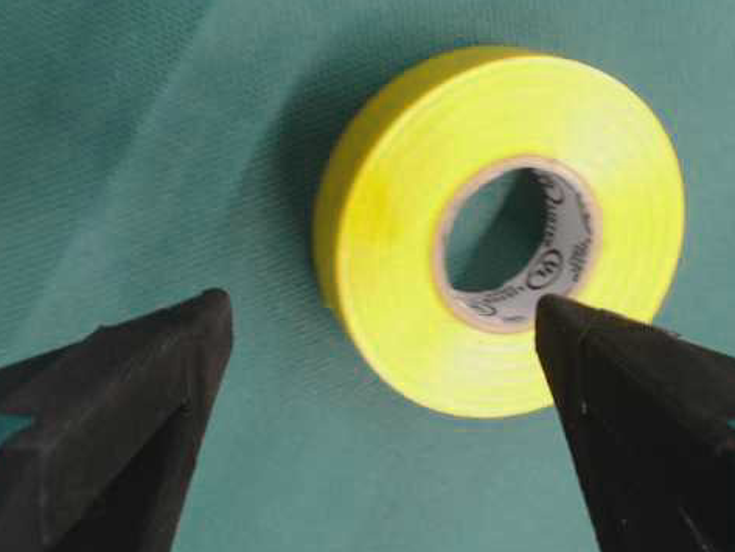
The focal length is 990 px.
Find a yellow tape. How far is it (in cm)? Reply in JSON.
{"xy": [477, 112], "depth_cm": 18.2}
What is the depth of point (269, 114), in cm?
19.1
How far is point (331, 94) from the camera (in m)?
0.193
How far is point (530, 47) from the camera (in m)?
0.203
